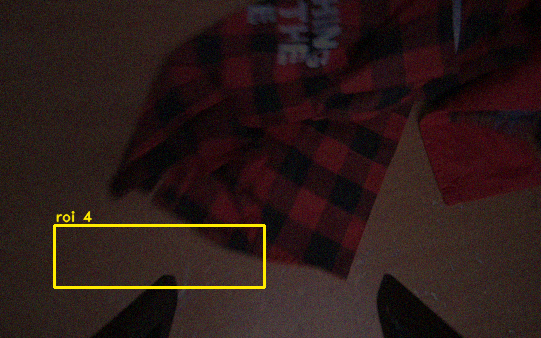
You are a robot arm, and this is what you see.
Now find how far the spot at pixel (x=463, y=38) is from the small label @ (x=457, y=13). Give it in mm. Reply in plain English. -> Straight-line distance, the small label @ (x=457, y=13) to the spot at pixel (x=463, y=38): 28 mm.
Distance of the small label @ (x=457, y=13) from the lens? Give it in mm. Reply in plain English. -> Along the camera's viewing axis, the small label @ (x=457, y=13) is 240 mm out.
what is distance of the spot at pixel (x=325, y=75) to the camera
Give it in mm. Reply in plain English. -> Seen from the camera, the spot at pixel (x=325, y=75) lies at a depth of 293 mm.
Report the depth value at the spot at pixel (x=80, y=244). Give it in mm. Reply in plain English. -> The distance between the lens and the spot at pixel (x=80, y=244) is 244 mm.
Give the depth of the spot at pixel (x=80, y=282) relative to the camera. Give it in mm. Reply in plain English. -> In this image, the depth of the spot at pixel (x=80, y=282) is roughly 238 mm.
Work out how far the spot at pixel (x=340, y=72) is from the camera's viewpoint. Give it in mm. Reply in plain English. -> The spot at pixel (x=340, y=72) sits 292 mm from the camera.
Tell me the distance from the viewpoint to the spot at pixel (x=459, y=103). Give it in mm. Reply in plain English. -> The distance from the camera to the spot at pixel (x=459, y=103) is 268 mm.
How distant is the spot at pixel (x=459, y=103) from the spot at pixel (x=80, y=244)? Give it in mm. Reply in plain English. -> The spot at pixel (x=80, y=244) and the spot at pixel (x=459, y=103) sit about 492 mm from each other.
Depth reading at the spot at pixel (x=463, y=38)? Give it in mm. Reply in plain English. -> The spot at pixel (x=463, y=38) is at a depth of 246 mm.
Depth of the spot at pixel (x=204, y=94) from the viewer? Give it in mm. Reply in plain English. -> The distance between the lens and the spot at pixel (x=204, y=94) is 268 mm.
